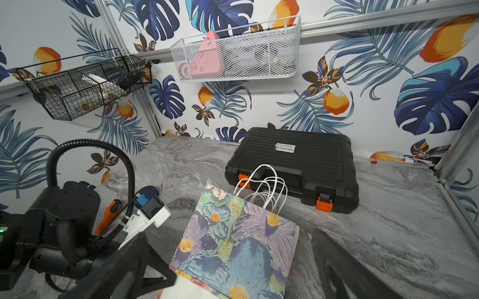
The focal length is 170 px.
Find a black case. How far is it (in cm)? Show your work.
Position in the image: (305, 165)
Opposite edges: (238, 147), (355, 177)
Size in the image = √((355 - 238)² + (177 - 147)²) = 121 px
True size ≈ 37.1 cm
Depth = focal length · true size / size in the image = 170 · 37.1 / 121 = 52.1 cm
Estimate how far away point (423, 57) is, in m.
0.442
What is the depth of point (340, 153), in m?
0.540
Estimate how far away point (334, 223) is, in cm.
43.7
